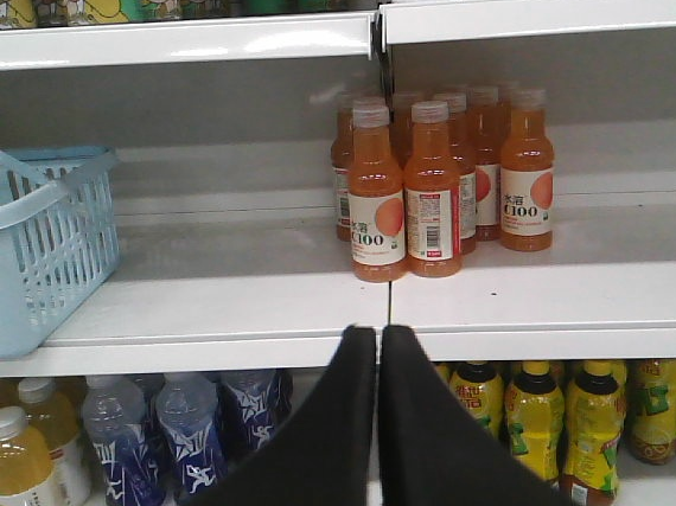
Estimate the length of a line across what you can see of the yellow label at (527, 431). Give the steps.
True size ≈ 5.9 cm
Edge pixels: (508, 430), (560, 434)
Size in the image = √((560 − 508)² + (434 − 430)²) = 52 px
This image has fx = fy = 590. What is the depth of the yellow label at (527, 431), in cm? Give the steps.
Depth = focal length × true size / size in the image = 590 × 5.9 / 52 = 66.9 cm
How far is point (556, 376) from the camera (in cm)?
68.1
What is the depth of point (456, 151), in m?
0.663
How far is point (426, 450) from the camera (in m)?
0.074
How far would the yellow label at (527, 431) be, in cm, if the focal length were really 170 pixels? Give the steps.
Depth = focal length × true size / size in the image = 170 × 5.9 / 52 = 19.3 cm
